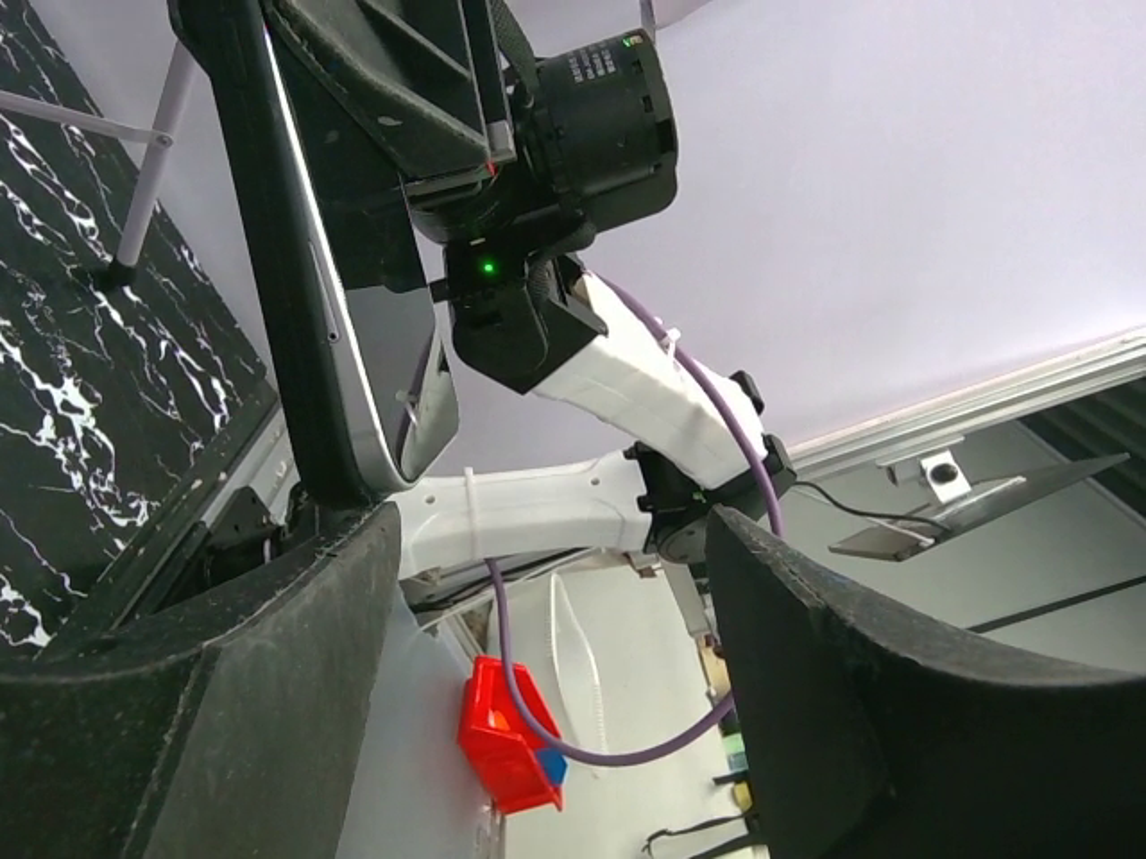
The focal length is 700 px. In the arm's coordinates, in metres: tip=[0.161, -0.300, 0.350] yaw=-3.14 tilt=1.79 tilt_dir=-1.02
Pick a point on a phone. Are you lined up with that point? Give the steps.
Phone: at (367, 394)
Where the gripper would land if lowered vertically: left of the picture
Gap right in the picture ≈ -0.041 m, ignoring height (the point only appears right of the landing spot because of the viewpoint)
Gap up in the picture ≈ -0.006 m
Picture right, in the arm's axes = (cos(yaw), sin(yaw)) = (cos(-3.14), sin(-3.14)) = (-1.000, -0.002)
Picture up, in the arm's axes = (-sin(yaw), cos(yaw)) = (0.002, -1.000)
Move = gap right × picture right + gap up × picture up = -0.041 × (-1.000, -0.002) + (-0.006) × (0.002, -1.000) = (0.041, 0.006) m
Target = tip + move = (0.161, -0.300) + (0.041, 0.006) = (0.202, -0.294) m
Length of the move = √(0.041² + 0.006²) = 0.041 m
Lined up (within 0.02 m)? 0.041 ≥ 0.02, so no
